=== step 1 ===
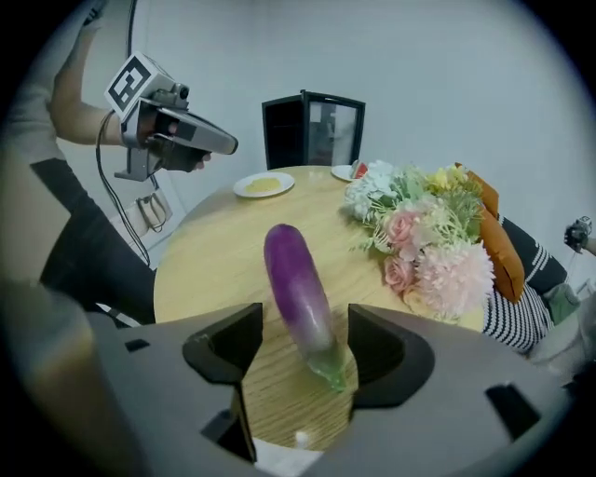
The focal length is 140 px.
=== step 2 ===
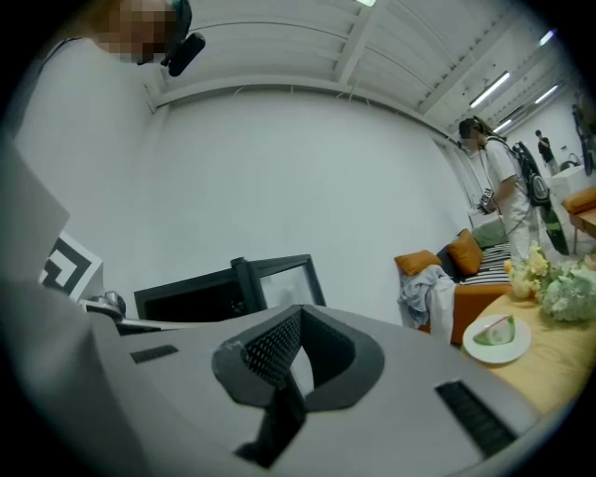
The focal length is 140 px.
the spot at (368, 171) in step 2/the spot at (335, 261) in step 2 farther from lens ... the spot at (368, 171) in step 2
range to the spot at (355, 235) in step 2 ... 838 millimeters
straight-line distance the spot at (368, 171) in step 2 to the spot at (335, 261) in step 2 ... 778 millimeters
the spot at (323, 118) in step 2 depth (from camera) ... 1071 millimeters
